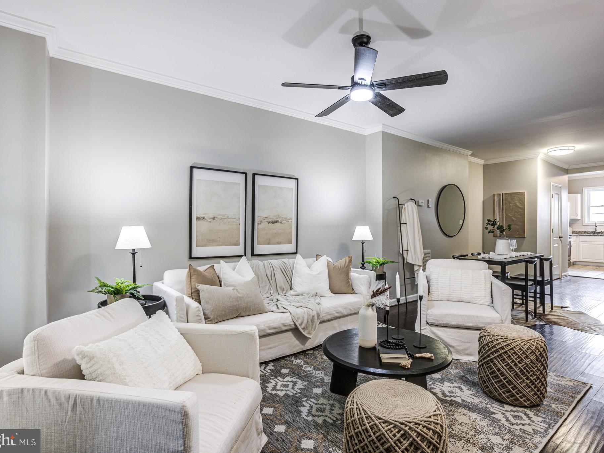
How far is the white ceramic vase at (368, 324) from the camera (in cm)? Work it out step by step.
Endpoints: (367, 306), (367, 347)
Real span ≈ 27.1 cm
Span in the image = 347 − 306 = 41 px
Focal length ≈ 330 px
Depth = focal length × real span ÷ span in the image = 330 × 27.1 ÷ 41 = 218.1 cm
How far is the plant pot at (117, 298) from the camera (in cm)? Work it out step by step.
Endpoints: (106, 299), (130, 297)
Real span ≈ 18.1 cm
Span in the image = √((130 − 106)² + (299 − 297)²) = 24 px
Depth = focal length × real span ÷ span in the image = 330 × 18.1 ÷ 24 = 248.9 cm
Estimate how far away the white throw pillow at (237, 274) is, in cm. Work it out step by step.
Endpoints: (220, 276), (252, 270)
Real span ≈ 31.4 cm
Span in the image = √((252 − 220)² + (276 − 270)²) = 33 px
Depth = focal length × real span ÷ span in the image = 330 × 31.4 ÷ 33 = 314.0 cm
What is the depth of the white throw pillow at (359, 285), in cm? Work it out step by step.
Endpoints: (361, 274), (361, 295)
Real span ≈ 23.1 cm
Span in the image = 295 − 274 = 21 px
Depth = focal length × real span ÷ span in the image = 330 × 23.1 ÷ 21 = 363.0 cm
